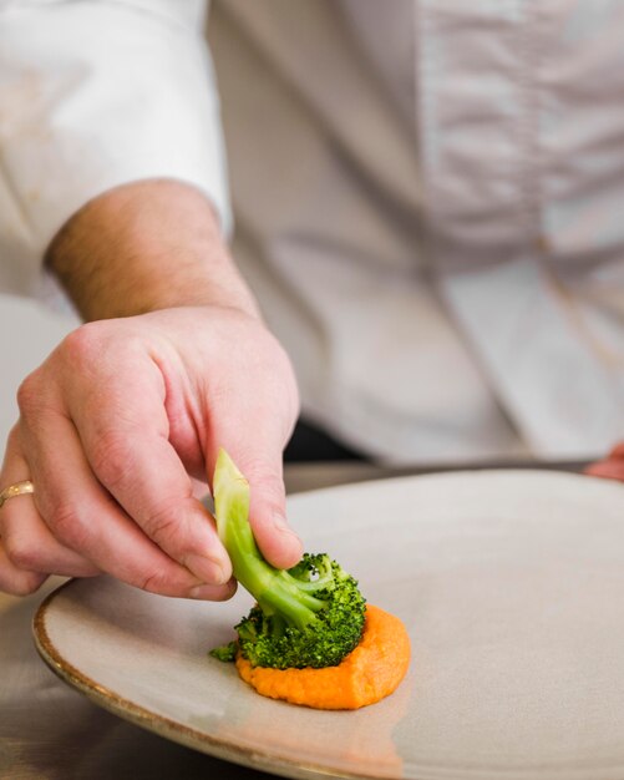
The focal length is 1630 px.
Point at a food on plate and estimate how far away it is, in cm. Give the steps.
Pixel: (304, 619)
Edge pixels: (214, 472), (371, 702)
Span in pixels = √((371 - 214)² + (702 - 472)²) = 278 px
Physical span ≈ 8.9 cm
Distance from the camera = focal length · physical span / span in pixels = 1630 · 8.9 / 278 = 52.2 cm
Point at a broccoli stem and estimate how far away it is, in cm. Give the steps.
Pixel: (250, 557)
Edge pixels: (217, 457), (298, 627)
Span in pixels = √((298 - 217)² + (627 - 457)²) = 188 px
Physical span ≈ 6.0 cm
Distance from the camera = focal length · physical span / span in pixels = 1630 · 6.0 / 188 = 52.0 cm
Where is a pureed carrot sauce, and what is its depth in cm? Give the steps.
Pixel: (345, 677)
Edge pixels: (259, 693), (409, 649)
Span in pixels = √((409 - 259)² + (693 - 649)²) = 156 px
Physical span ≈ 4.9 cm
Distance from the camera = focal length · physical span / span in pixels = 1630 · 4.9 / 156 = 51.2 cm
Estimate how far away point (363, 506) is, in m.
0.658
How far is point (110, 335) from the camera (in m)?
0.558
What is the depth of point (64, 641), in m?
0.513
